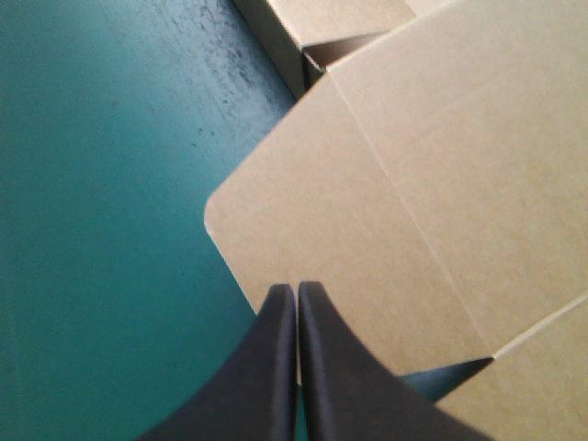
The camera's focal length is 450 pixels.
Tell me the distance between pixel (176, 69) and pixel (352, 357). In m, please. 0.317 m
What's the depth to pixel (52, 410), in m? 0.296 m
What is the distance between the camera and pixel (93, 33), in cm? 37.3 cm
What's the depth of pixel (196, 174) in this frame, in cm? 32.8 cm
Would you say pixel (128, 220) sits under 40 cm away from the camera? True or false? true
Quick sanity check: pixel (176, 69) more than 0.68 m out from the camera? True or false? false
